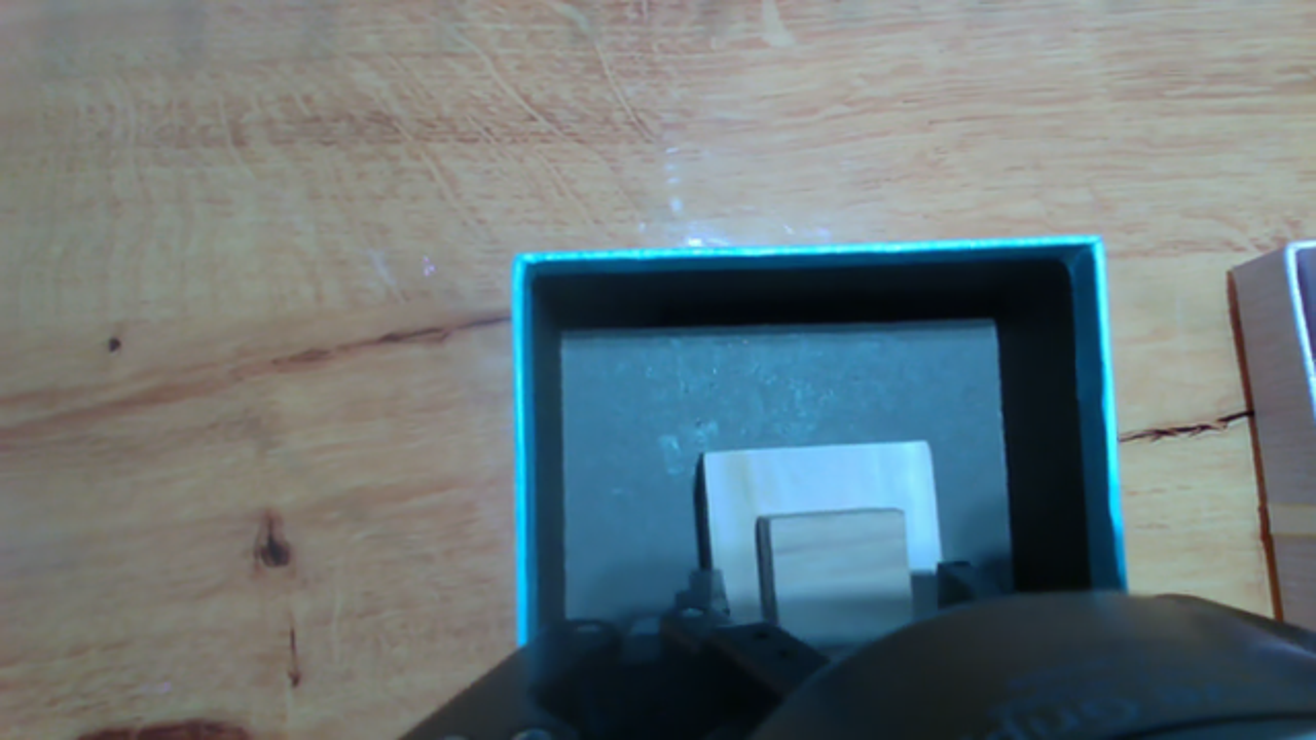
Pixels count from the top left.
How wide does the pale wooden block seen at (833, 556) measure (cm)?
3.6
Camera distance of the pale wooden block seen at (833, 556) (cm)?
23.1
